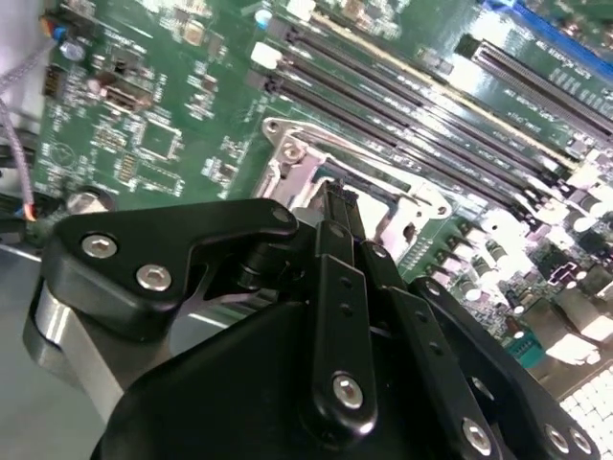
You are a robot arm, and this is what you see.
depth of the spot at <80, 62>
Somewhere near 6 inches.
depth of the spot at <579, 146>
Somewhere near 7 inches.
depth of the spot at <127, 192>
Somewhere near 7 inches.
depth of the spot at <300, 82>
Somewhere near 6 inches.
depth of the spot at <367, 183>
Somewhere near 7 inches.
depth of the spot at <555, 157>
Somewhere near 7 inches.
